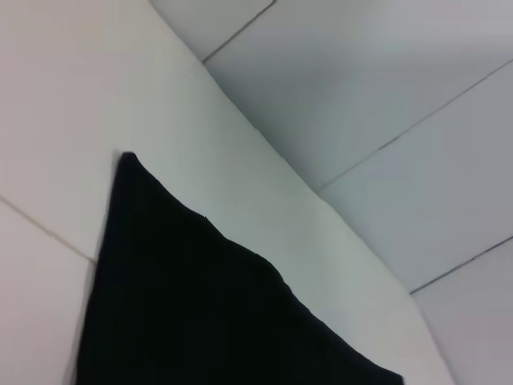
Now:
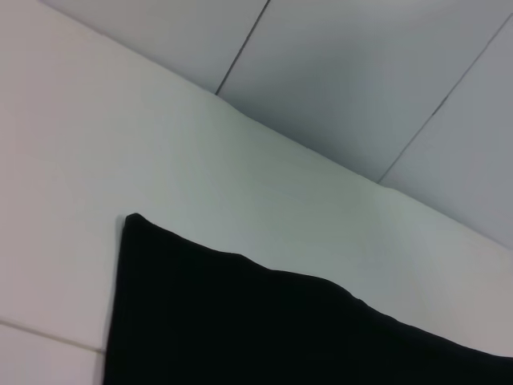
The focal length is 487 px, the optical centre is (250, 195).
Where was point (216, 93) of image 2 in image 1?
[203, 62]
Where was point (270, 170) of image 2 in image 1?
[236, 151]
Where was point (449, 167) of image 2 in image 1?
[377, 199]
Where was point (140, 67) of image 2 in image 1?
[144, 13]
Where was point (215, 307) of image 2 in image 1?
[181, 256]
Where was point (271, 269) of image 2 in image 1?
[226, 238]
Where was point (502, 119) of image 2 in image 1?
[433, 173]
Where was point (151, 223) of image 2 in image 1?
[142, 166]
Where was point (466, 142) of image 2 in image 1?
[398, 182]
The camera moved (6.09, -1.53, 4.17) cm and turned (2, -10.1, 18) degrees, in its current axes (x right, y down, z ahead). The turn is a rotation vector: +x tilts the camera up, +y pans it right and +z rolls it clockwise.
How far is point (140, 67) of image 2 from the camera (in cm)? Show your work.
Match in image 1: (144, 13)
Lens distortion: small
With the camera's turn undone = (144, 13) rotated by (-2, 10.1, -18) degrees = (185, 64)
Disparity in x = 185 − 140 = 45 px
Pixels from centre = 185 − 250 = -65 px
Depth = (focal length × move right − pixels from centre × move ahead) / disparity = (487 × 6.09 − (-65) × 4.17) / 45 = (2965.83 − (-271.05)) / 45 = 3236.88 / 45 = 71.9 cm
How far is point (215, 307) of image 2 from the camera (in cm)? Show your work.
Match in image 1: (181, 256)
Lens distortion: small
With the camera's turn undone = (181, 256) rotated by (-2, 10.1, -18) degrees = (291, 278)
Disparity in x = 291 − 215 = 76 px
Pixels from centre = 291 − 250 = 41 px
Depth = (focal length × move right − pixels from centre × move ahead) / disparity = (487 × 6.09 − 41 × 4.17) / 76 = (2965.83 − 170.97) / 76 = 2794.86 / 76 = 36.8 cm
